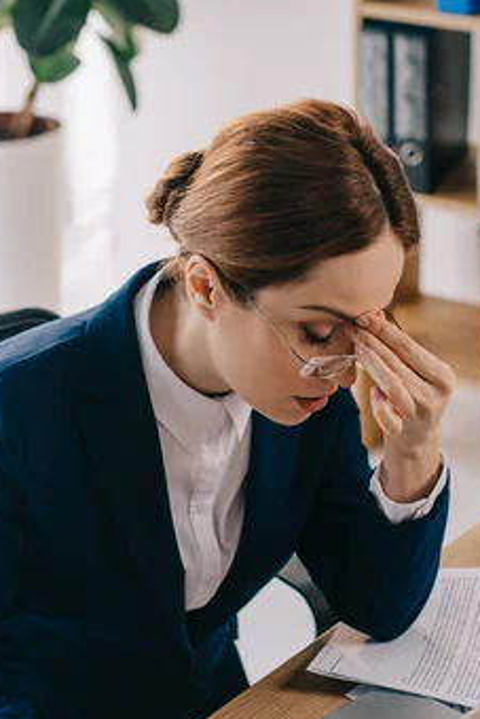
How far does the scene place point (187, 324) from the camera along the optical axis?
56.4 inches

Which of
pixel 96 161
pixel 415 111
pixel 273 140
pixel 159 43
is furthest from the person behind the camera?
pixel 96 161

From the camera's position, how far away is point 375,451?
345 cm

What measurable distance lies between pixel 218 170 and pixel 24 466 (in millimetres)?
307

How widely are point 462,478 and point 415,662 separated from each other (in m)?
1.90

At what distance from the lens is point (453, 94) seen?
3198 millimetres

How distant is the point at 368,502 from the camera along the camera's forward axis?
59.3 inches

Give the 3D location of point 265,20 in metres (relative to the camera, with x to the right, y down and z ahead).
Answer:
(0.06, -0.80, 3.72)

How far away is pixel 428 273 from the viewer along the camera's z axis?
368cm

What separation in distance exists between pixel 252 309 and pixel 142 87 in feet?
9.15

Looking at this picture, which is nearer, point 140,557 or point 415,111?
point 140,557

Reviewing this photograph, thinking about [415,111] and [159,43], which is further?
[159,43]

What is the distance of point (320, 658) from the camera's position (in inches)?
55.5

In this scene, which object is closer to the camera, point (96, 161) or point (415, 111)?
point (415, 111)

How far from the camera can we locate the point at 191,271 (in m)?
1.36

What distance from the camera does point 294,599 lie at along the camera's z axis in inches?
114

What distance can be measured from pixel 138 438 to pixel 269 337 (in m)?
0.16

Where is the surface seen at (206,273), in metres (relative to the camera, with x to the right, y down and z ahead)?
(-0.03, -0.07, 1.36)

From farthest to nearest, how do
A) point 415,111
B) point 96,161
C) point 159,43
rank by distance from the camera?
point 96,161
point 159,43
point 415,111

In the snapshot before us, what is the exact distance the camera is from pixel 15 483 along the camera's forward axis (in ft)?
4.53

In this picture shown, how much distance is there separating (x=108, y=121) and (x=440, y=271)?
1.38m

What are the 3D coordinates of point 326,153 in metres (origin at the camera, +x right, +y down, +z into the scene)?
(0.07, -0.17, 1.32)

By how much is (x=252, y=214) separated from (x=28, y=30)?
2179 mm
